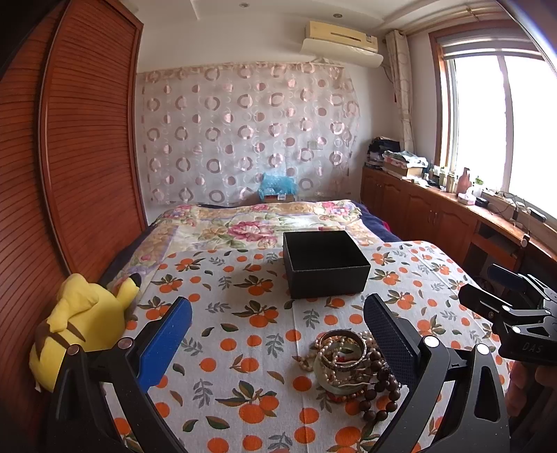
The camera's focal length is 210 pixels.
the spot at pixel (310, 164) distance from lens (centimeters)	213
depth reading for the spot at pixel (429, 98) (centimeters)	137
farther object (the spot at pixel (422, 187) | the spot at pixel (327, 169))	spot at pixel (327, 169)
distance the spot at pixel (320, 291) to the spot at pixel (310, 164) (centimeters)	201
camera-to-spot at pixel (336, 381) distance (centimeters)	19
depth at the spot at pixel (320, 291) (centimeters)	33
